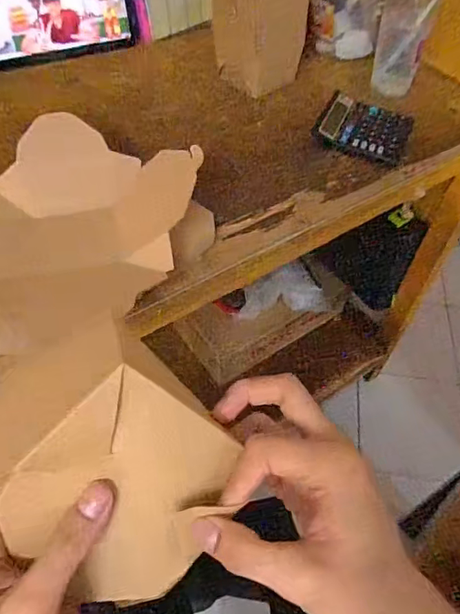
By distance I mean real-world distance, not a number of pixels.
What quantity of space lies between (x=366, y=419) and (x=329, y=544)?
111.4 centimetres

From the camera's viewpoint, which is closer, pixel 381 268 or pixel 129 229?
pixel 129 229

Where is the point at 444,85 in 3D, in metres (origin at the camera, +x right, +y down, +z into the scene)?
(0.360, -0.370, 0.820)

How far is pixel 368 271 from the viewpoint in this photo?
111.7cm

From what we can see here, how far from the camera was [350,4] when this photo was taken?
824mm

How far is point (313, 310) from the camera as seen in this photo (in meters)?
1.212

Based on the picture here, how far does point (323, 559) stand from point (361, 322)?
1.057 meters

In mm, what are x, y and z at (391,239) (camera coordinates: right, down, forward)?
(344, -143, 1030)

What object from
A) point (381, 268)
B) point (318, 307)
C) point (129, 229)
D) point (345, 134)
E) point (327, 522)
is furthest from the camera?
point (318, 307)

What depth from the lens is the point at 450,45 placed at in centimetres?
79.4

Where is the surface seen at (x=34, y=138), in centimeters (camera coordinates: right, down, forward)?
(-21.7, -18.8, 55.5)

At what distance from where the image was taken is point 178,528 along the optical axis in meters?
0.245

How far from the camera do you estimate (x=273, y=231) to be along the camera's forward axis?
0.578 metres

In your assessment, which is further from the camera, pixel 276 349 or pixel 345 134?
pixel 276 349

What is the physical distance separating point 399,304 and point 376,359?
0.614ft

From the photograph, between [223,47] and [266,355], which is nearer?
[223,47]

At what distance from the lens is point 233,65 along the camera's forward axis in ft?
2.434

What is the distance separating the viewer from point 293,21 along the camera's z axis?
2.406 feet

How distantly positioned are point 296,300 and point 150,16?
65.1 cm

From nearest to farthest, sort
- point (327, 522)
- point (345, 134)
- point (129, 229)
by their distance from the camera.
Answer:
1. point (327, 522)
2. point (129, 229)
3. point (345, 134)

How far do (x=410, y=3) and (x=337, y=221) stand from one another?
35.0 centimetres

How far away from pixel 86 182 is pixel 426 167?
44.4 centimetres

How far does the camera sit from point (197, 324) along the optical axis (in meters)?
1.153
